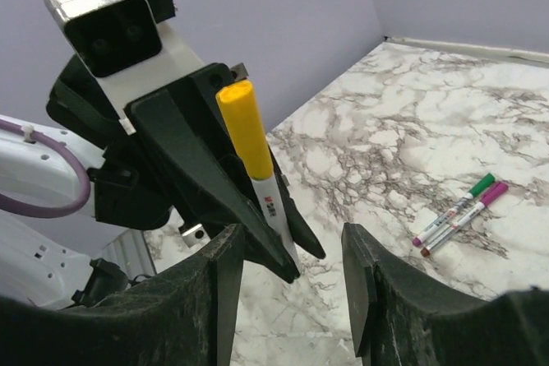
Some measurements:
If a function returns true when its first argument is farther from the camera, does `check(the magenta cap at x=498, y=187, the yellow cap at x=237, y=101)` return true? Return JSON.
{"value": "yes"}

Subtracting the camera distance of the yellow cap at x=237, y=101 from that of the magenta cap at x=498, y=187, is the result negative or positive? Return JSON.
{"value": "positive"}

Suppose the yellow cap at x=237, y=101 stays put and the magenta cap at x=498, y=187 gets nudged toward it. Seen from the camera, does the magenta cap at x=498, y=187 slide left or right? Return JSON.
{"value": "left"}

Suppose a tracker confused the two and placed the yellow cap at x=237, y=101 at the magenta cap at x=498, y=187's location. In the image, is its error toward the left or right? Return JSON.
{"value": "right"}

